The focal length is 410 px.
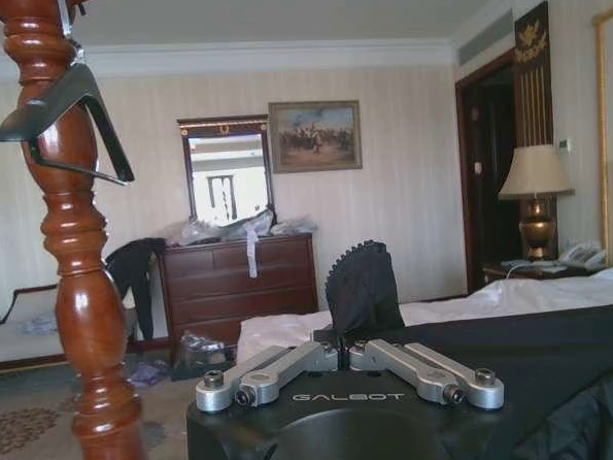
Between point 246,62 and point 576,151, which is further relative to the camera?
point 246,62

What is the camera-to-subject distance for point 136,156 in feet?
11.141

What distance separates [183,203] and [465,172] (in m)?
2.561

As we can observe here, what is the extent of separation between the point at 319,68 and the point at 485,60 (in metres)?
1.387

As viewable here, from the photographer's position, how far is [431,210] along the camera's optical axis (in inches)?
151.83

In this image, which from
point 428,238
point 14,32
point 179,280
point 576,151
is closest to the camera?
point 14,32

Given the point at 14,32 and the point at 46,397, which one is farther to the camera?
the point at 46,397

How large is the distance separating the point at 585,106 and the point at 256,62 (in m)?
2.489

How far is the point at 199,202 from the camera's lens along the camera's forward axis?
3443mm

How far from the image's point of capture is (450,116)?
3853 mm

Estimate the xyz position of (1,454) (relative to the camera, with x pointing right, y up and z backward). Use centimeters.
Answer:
(-151.0, -111.1, -199.8)

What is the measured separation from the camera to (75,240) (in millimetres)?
512

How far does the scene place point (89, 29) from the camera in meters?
2.994

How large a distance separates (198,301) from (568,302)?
95.10 inches

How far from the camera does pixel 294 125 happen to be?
11.807 feet

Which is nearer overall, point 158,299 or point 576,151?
point 576,151

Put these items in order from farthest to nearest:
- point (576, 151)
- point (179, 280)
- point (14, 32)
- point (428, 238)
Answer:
point (428, 238), point (179, 280), point (576, 151), point (14, 32)

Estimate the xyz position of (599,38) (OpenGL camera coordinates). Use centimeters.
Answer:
(166.2, 108.6, -229.6)

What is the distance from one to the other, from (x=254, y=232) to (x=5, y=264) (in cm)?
202.9

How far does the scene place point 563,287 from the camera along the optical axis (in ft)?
5.159

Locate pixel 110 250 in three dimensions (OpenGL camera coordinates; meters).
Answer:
(-1.618, -0.167, -3.378)

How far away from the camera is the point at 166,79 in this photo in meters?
3.417

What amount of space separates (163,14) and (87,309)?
9.703ft
